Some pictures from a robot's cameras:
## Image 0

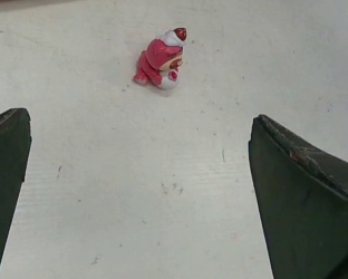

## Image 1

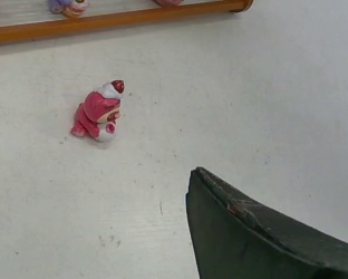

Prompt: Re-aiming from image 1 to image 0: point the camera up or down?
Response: down

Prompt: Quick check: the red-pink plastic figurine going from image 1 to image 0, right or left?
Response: right

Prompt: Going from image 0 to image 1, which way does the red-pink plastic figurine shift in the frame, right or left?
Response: left

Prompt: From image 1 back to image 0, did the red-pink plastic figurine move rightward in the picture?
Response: yes

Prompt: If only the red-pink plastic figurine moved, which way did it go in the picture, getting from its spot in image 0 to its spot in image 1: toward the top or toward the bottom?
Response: toward the bottom

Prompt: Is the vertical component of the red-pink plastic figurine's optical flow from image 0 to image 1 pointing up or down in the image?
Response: down

